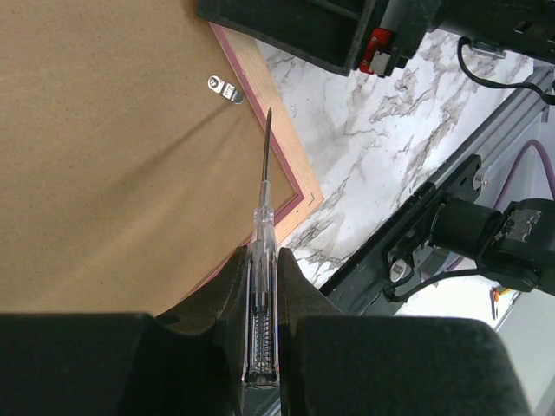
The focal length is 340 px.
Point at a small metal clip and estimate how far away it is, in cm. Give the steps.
Location: (218, 86)
Opposite edges: (208, 79), (242, 99)
Apparent span = sqrt((242 - 208)^2 + (99 - 79)^2) = 39 px
Real span: about 2.3 cm
Depth = focal length * real span / apparent span = 340 * 2.3 / 39 = 20.1 cm
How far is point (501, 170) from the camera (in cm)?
51.1
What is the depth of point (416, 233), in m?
0.390
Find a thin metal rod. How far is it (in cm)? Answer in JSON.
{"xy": [269, 117], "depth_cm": 20.5}
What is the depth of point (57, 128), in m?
0.150
